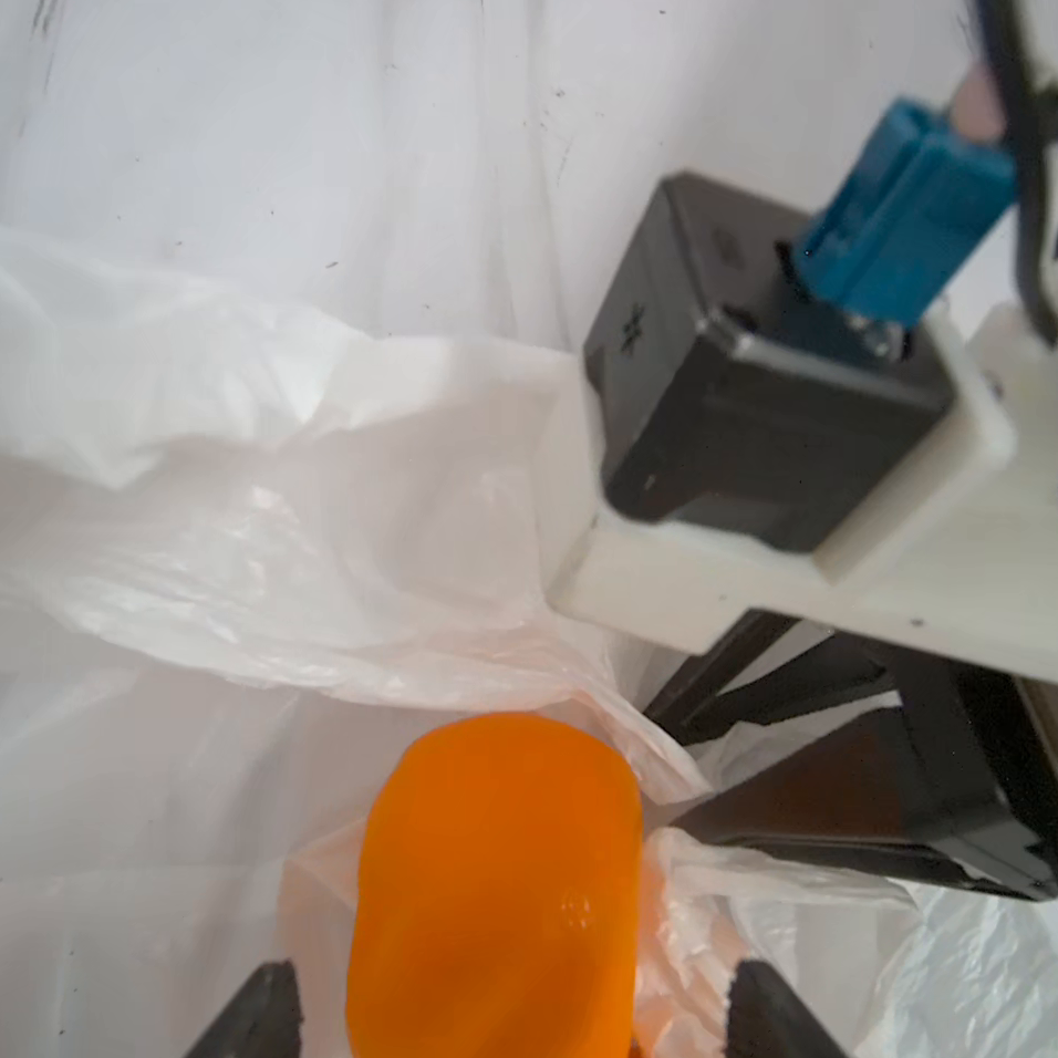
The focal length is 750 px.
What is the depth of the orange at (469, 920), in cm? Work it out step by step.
Actual size ≈ 5.0 cm
Opposite edges: (356, 914), (636, 931)
Size in pixels = √((636 - 356)² + (931 - 914)²) = 281 px
Depth = focal length · actual size / size in pixels = 750 · 5.0 / 281 = 13.3 cm
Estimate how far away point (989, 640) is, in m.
0.10
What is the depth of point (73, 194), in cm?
23.3
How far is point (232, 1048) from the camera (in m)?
0.08
